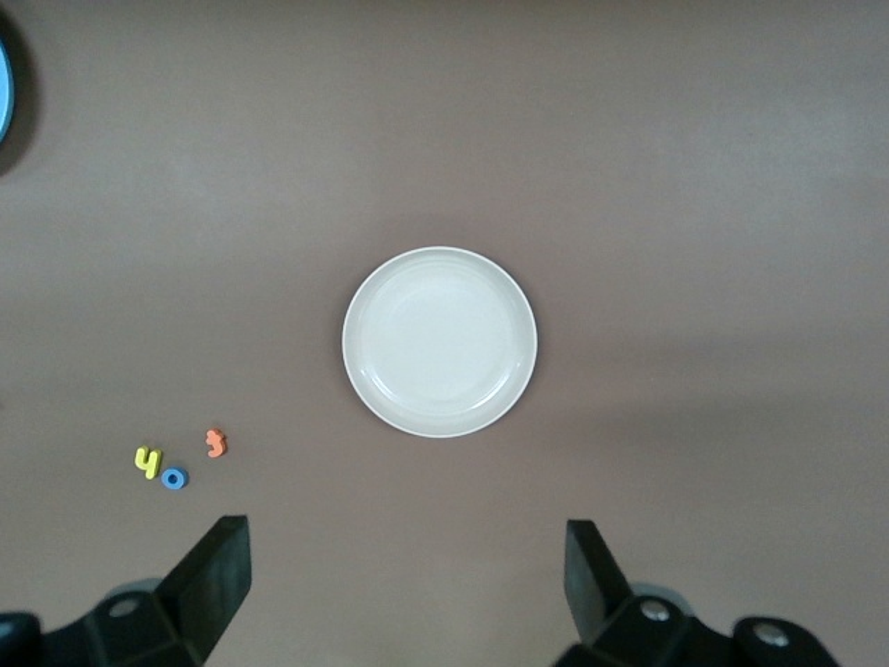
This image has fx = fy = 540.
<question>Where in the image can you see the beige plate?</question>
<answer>(441, 341)</answer>
